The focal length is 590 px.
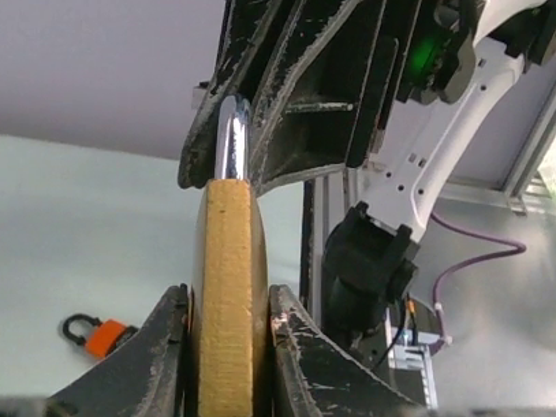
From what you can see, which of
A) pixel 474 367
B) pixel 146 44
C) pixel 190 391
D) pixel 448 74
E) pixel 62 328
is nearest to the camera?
pixel 190 391

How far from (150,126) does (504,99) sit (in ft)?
1.637

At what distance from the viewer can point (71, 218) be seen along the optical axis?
28.46 inches

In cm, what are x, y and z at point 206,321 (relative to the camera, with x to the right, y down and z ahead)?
(-1.2, 1.9, 10.0)

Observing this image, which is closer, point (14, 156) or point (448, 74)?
point (448, 74)

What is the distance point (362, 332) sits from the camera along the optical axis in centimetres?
62.4

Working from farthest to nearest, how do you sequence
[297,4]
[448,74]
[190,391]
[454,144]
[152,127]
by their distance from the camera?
[152,127] > [454,144] > [448,74] > [297,4] > [190,391]

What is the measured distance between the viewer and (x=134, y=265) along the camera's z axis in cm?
67.8

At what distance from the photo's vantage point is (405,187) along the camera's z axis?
54.7 centimetres

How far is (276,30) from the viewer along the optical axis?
0.184 meters

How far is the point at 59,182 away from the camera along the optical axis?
77.1cm

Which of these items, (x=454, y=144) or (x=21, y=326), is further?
(x=21, y=326)

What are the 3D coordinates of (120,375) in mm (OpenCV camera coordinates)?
(-23, 25, 86)

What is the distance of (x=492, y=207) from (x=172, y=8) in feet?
1.723

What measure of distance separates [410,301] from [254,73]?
0.558 meters

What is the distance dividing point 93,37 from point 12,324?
406 mm

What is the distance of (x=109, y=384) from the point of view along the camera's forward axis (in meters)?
0.083

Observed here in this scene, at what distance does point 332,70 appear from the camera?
0.211 m

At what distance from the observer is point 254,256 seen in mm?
110

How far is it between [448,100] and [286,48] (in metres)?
0.201

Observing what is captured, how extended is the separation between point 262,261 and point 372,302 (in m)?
0.495

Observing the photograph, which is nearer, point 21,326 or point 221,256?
point 221,256

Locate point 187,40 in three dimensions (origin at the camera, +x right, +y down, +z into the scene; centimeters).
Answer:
(-12.1, -22.4, 78.3)
